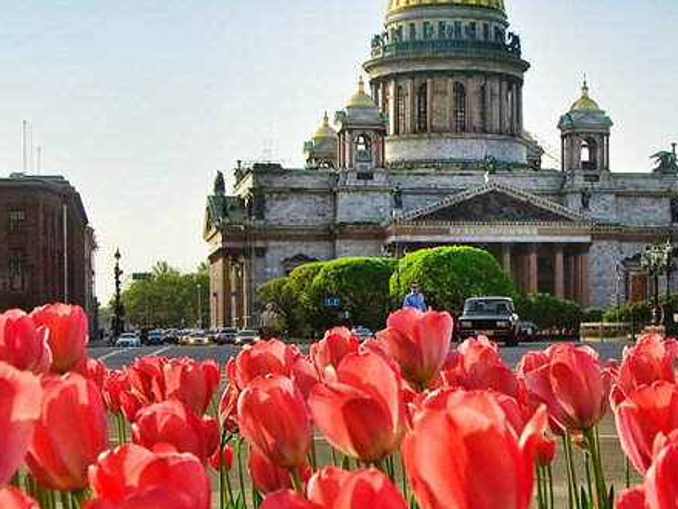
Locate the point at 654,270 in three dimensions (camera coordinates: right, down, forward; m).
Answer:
(11.07, 0.56, 52.29)

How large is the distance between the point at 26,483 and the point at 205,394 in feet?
1.50

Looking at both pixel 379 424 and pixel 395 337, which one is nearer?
pixel 379 424

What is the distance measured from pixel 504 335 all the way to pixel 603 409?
3719 cm

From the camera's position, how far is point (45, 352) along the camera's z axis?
2904mm

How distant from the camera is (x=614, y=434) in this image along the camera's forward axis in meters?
9.24

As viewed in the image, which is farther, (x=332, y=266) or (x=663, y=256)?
(x=332, y=266)

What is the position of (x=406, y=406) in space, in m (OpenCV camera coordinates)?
(0.11, 0.24, 2.40)

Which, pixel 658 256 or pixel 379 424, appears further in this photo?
pixel 658 256

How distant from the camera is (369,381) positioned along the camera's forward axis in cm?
192

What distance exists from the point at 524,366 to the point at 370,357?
40.0 inches

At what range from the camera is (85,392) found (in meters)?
1.88

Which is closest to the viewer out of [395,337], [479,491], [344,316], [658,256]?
[479,491]

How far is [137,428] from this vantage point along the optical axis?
2.42 metres

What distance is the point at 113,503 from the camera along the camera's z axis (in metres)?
1.17

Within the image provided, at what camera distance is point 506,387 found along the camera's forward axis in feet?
9.56

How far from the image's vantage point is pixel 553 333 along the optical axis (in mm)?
65587

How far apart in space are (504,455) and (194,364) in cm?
183

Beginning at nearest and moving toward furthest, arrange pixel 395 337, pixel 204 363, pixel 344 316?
1. pixel 395 337
2. pixel 204 363
3. pixel 344 316

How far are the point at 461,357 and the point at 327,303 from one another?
2637 inches

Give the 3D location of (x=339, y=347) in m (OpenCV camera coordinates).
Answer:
(0.00, 0.19, 3.01)

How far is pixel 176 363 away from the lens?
310 centimetres

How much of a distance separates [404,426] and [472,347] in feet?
3.17
